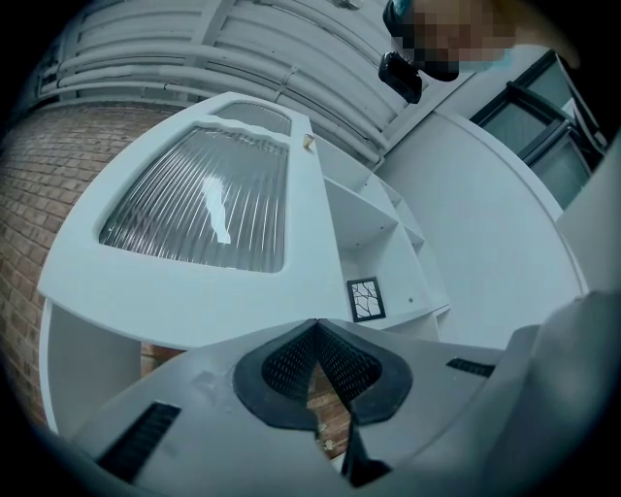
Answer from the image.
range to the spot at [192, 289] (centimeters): 9.2
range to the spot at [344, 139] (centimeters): 101.4
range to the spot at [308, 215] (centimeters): 15.6
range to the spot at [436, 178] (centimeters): 88.2
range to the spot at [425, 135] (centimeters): 96.4
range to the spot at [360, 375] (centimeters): 6.0
